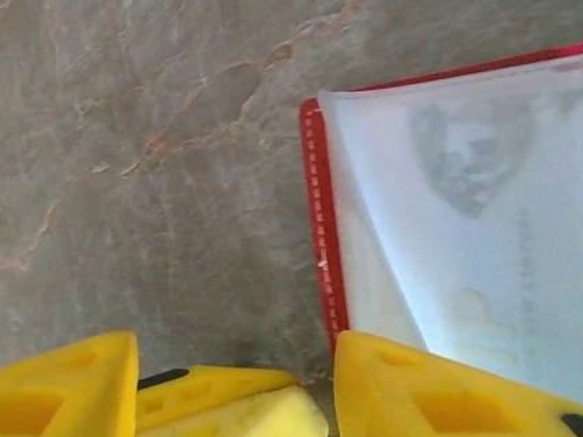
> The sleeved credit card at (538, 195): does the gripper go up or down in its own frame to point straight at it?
up
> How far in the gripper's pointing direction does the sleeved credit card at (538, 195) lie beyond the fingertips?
1.0 centimeters
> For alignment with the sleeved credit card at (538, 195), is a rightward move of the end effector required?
yep
